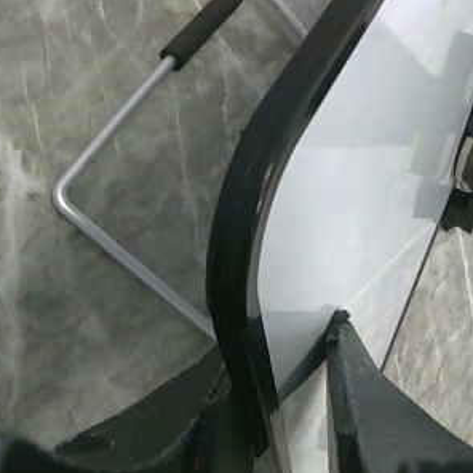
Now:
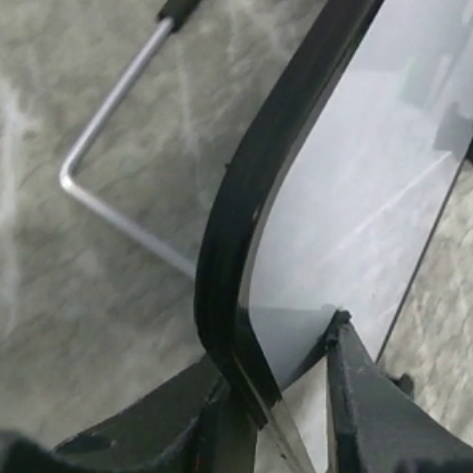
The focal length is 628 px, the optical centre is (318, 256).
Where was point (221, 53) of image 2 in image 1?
[215, 113]
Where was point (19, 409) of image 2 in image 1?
out of view
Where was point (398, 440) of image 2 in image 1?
on the gripper
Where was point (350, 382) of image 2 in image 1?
on the gripper
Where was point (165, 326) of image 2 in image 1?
hidden
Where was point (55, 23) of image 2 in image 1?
[57, 81]
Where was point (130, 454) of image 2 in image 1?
on the gripper
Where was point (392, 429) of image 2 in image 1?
on the gripper
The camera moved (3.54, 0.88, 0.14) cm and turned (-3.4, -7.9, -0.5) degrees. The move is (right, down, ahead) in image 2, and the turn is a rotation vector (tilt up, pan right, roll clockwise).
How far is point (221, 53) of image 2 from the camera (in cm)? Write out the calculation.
In image 1: (215, 113)
Lens distortion: small
Corrected for the turn = (215, 113) rotated by (3.4, 7.9, 0.5) degrees = (303, 75)
Disparity in x = 303 - 221 = 82 px
Pixels from centre = 303 - 318 = -15 px
Depth = (focal length * move right - pixels from centre * move ahead) / disparity = (628 * 3.54 - (-15) * 0.14) / 82 = (2223.12 - (-2.1)) / 82 = 2225.22 / 82 = 27.1 cm
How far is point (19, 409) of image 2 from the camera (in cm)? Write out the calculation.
In image 1: out of view, so can't triangulate
Depth ~ 21.2 cm
